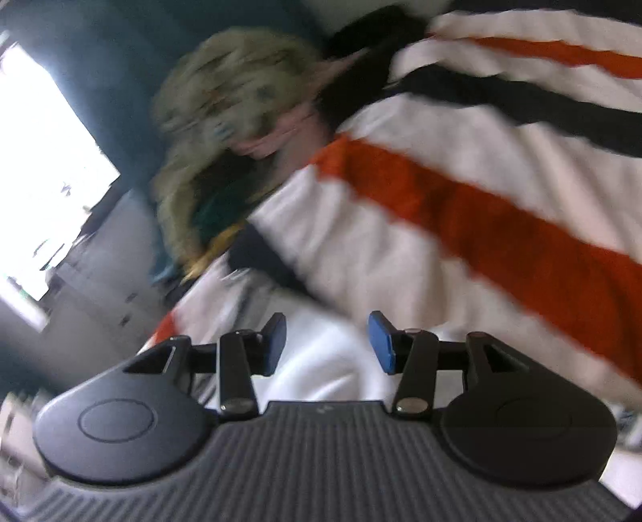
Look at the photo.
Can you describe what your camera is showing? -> My dark gripper is in front of a large striped cloth in white, orange and black, with a pile of crumpled fabrics behind it and a bright window on the left.
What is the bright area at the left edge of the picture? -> It looks like a window with daylight coming through.
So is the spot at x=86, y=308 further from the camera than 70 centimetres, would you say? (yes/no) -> yes
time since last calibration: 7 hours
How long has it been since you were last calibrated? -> It has been 7 hours since my last calibration.
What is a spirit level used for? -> A spirit level is used to check whether a surface is perfectly horizontal or vertical.
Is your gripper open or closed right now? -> It's open.
